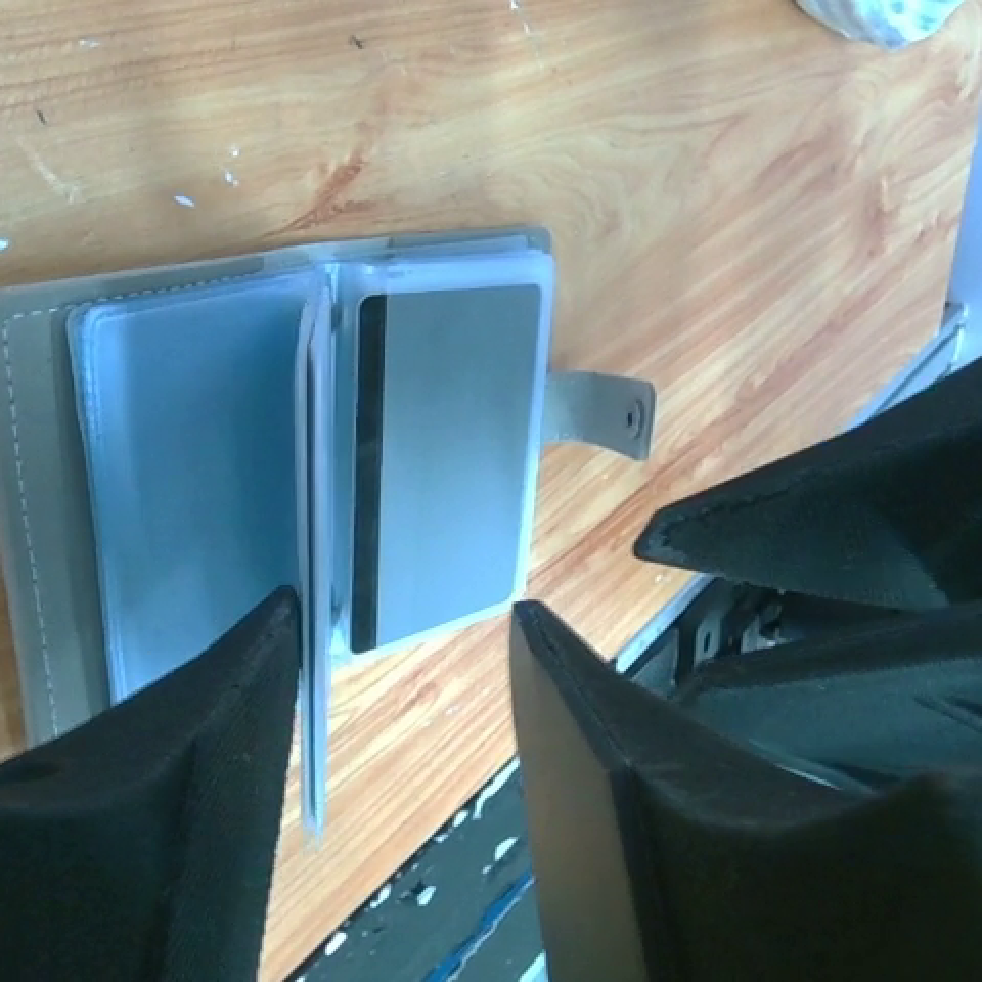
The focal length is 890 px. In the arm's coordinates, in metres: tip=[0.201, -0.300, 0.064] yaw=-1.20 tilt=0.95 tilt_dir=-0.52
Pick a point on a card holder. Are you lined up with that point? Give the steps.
Card holder: pixel (273, 418)
Going straight down, the gripper lands at: (263, 546)
Gap right in the image ≈ 0.003 m
Gap up in the image ≈ 0.025 m
Image right, in the arm's axes = (cos(yaw), sin(yaw)) = (cos(-1.20), sin(-1.20)) = (0.362, -0.932)
Image up, in the arm's axes = (-sin(yaw), cos(yaw)) = (0.932, 0.362)
Move = gap right · image right + gap up · image up = 0.003 · (0.362, -0.932) + 0.025 · (0.932, 0.362) = (0.024, 0.006) m
Goal = tip + move = (0.201, -0.300) + (0.024, 0.006) = (0.225, -0.294) m
Distance to move = √(0.024² + 0.006²) = 0.025 m
Lined up (within 0.02 m)? 0.025 ≥ 0.02, so no
